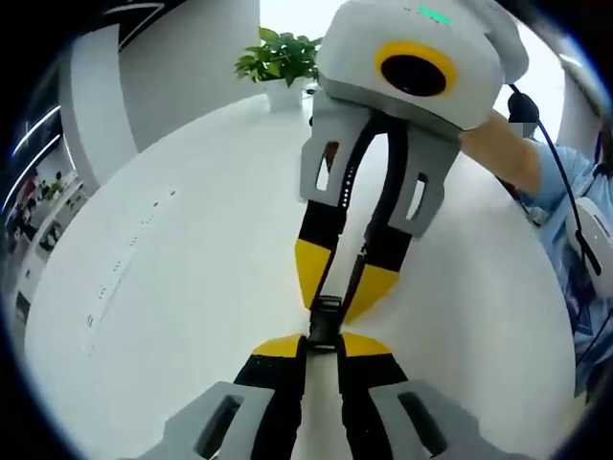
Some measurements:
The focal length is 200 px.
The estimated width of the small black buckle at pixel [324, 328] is 19 mm.
